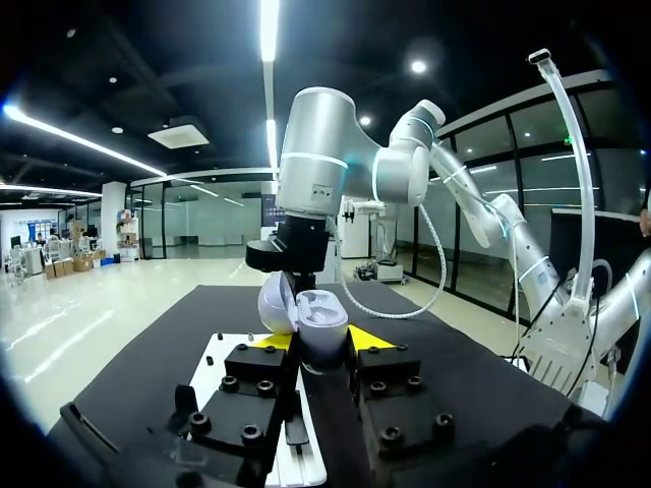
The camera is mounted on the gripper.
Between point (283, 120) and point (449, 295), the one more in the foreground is point (449, 295).
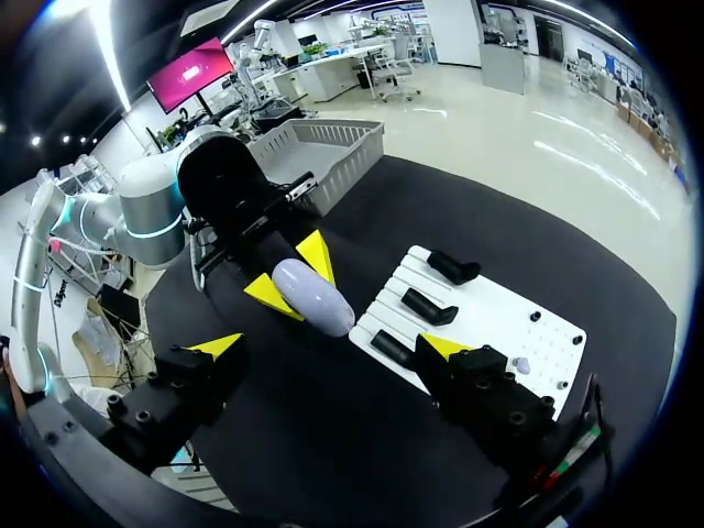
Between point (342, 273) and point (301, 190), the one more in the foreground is point (301, 190).
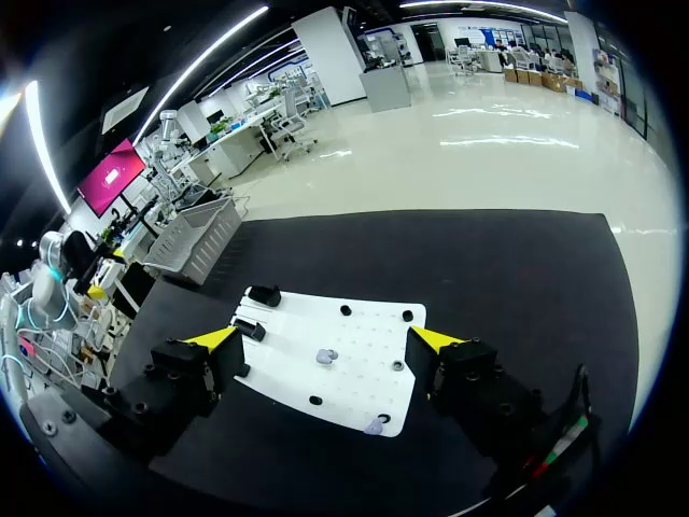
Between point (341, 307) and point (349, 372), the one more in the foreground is point (349, 372).
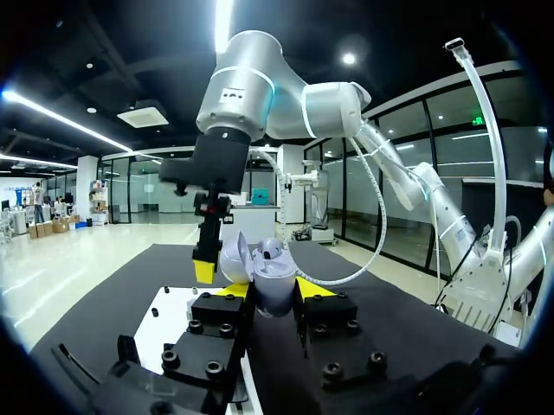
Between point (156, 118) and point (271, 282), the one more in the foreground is point (271, 282).
